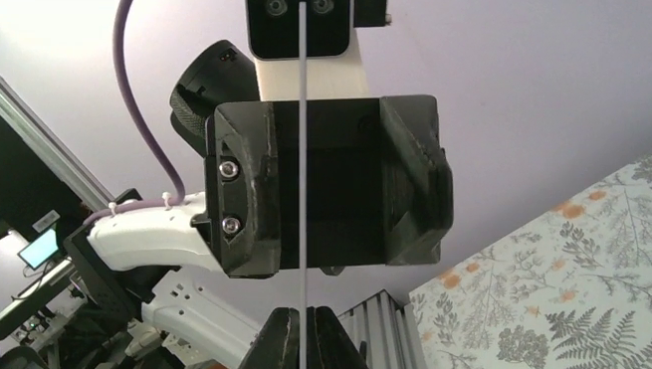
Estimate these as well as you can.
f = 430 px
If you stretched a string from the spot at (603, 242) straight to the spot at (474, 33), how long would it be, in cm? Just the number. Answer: 32.9
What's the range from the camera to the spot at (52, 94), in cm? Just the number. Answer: 66.5
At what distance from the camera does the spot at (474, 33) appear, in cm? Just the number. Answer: 62.5
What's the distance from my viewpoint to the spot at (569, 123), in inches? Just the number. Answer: 26.3
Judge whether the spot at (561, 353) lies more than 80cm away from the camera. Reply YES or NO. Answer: NO.
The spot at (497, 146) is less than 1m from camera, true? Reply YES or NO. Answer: YES.
